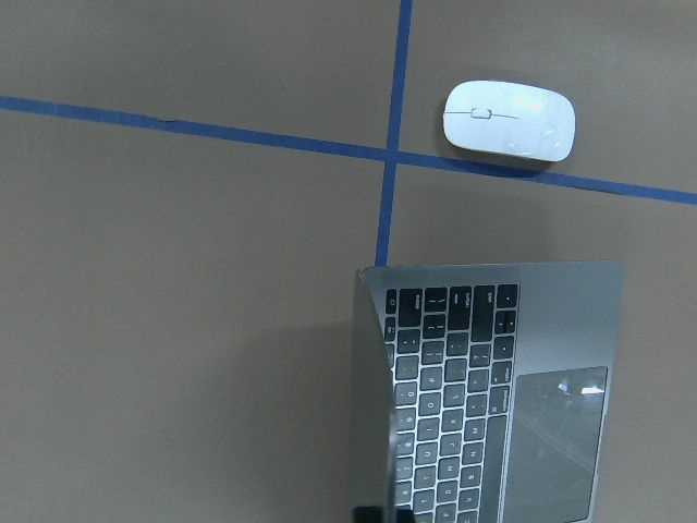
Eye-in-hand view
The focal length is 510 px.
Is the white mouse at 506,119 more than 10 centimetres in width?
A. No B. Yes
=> A. No
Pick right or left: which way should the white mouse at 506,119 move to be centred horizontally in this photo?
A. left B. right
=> A. left
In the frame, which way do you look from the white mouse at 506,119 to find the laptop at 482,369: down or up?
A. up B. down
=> B. down
